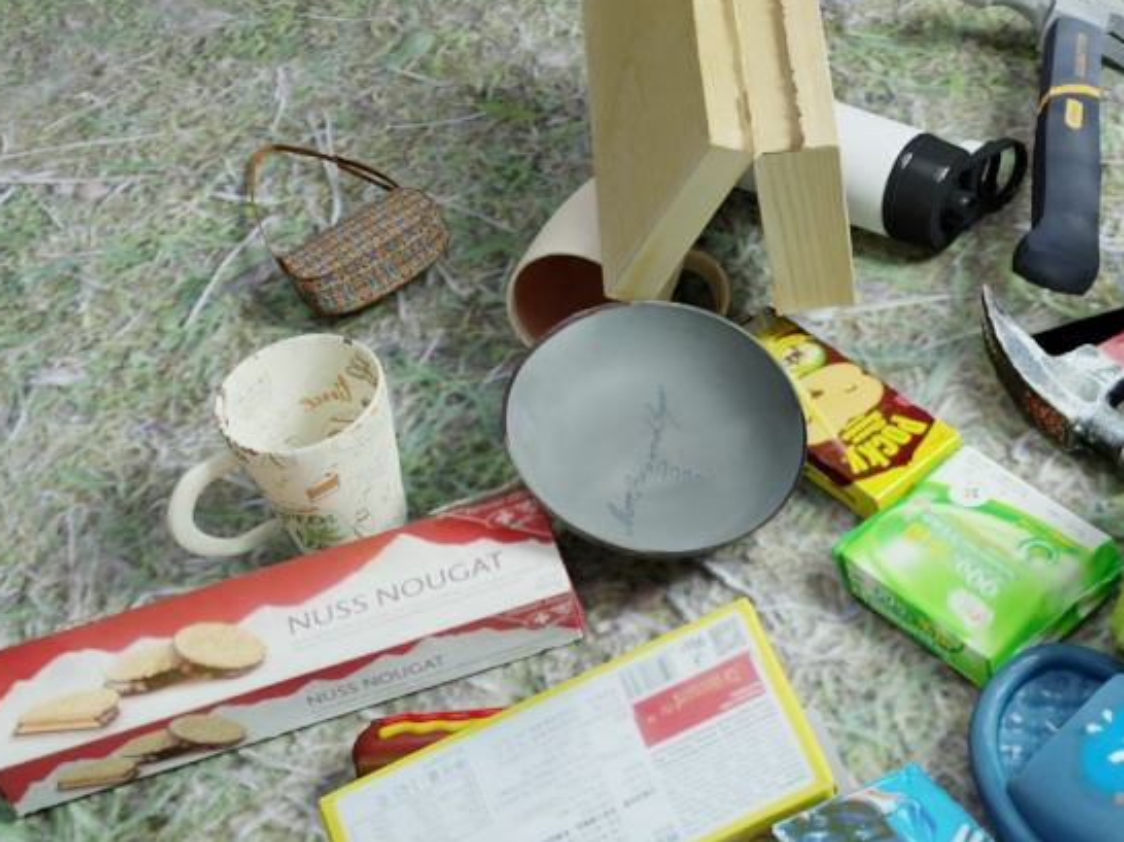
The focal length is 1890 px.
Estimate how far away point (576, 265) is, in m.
1.00
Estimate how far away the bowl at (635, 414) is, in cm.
94.5
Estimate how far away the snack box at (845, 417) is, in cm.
98.7
